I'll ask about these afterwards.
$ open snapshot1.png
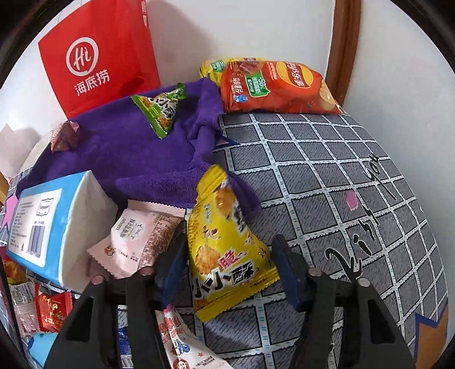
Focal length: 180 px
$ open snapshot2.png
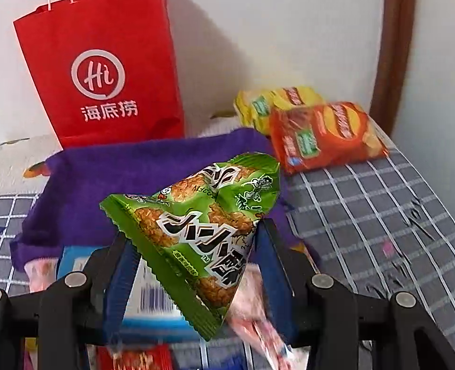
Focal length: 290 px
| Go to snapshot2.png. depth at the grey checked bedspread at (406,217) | 36.1 cm |
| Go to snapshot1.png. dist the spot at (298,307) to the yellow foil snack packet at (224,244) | 4.8 cm |
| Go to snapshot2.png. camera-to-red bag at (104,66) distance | 36.3 cm |
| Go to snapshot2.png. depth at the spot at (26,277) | 30.3 cm |
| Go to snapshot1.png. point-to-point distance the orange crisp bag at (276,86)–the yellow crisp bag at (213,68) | 12.6 cm |
